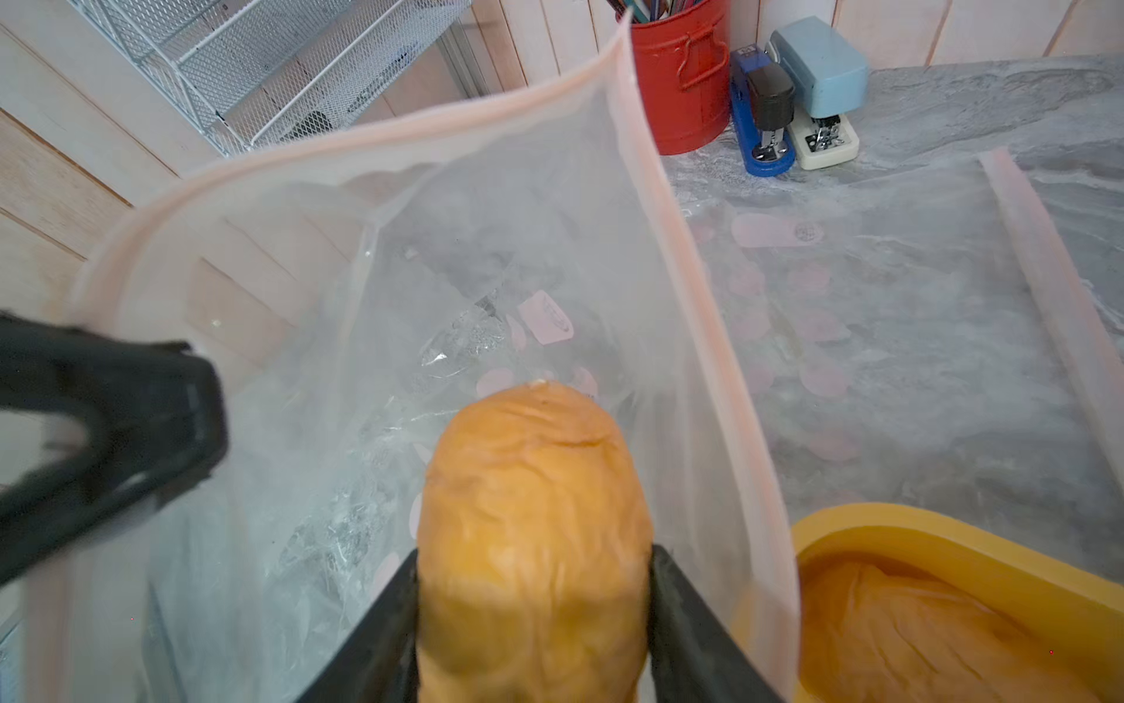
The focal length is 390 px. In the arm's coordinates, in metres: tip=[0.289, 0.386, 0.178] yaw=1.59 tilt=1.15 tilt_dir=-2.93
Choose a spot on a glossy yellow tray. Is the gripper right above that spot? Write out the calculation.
Glossy yellow tray: pixel (989, 562)
Spot straight below the gripper: (541, 571)
Error right in the image ≈ 0.125 m
Error up in the image ≈ 0.010 m
Image right, in the arm's axes = (cos(yaw), sin(yaw)) = (cos(1.59), sin(1.59)) = (-0.019, 1.000)
Image up, in the arm's axes = (-sin(yaw), cos(yaw)) = (-1.000, -0.019)
Move = error right × image right + error up × image up = 0.125 × (-0.019, 1.000) + 0.010 × (-1.000, -0.019) = (-0.012, 0.125) m
Target = tip + move = (0.289, 0.386) + (-0.012, 0.125) = (0.277, 0.511) m
Length of the move = √((-0.012)² + 0.125²) = 0.126 m
Lined up (within 0.02 m)? 0.126 ≥ 0.02, so no
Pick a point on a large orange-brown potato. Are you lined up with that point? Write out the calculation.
Large orange-brown potato: pixel (536, 523)
Spot straight below the gripper: (541, 571)
Error right in the image ≈ 0.010 m
Error up in the image ≈ 0.003 m
Image right, in the arm's axes = (cos(yaw), sin(yaw)) = (cos(1.59), sin(1.59)) = (-0.019, 1.000)
Image up, in the arm's axes = (-sin(yaw), cos(yaw)) = (-1.000, -0.019)
Move = error right × image right + error up × image up = 0.010 × (-0.019, 1.000) + 0.003 × (-1.000, -0.019) = (-0.003, 0.010) m
Target = tip + move = (0.289, 0.386) + (-0.003, 0.010) = (0.286, 0.396) m
Length of the move = √((-0.003)² + 0.010²) = 0.010 m
Lined up (within 0.02 m)? 0.010 < 0.02, so yes
